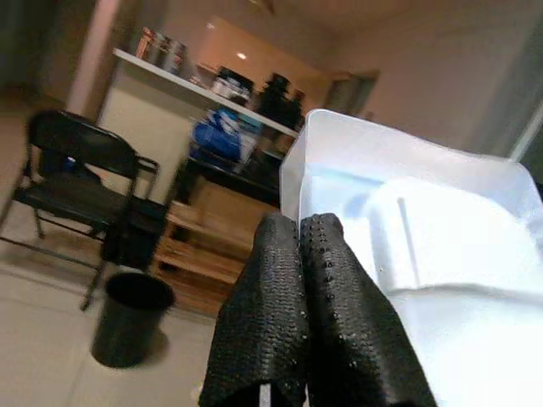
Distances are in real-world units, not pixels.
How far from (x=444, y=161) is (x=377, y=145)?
35mm

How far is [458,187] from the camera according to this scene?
0.154 metres

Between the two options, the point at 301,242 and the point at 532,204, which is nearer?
the point at 301,242

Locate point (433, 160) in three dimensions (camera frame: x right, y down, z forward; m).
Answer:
(0.072, -0.016, 0.150)

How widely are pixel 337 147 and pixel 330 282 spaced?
0.082 m

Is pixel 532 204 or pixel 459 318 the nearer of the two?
pixel 459 318

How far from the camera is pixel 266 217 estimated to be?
91mm

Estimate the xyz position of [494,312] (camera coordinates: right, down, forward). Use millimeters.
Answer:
(78, 40, 119)

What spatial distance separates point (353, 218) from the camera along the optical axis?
0.127 m

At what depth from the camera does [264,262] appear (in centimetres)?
6.7

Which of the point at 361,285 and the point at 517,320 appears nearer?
the point at 361,285

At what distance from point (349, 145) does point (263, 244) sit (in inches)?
3.10

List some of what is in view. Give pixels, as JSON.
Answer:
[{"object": "clear plastic container", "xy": [425, 254]}]

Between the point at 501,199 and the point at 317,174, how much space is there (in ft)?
0.305

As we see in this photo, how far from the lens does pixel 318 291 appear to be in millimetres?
64

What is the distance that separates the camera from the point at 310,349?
0.183 ft

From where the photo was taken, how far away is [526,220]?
155 millimetres

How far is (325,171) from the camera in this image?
133 millimetres
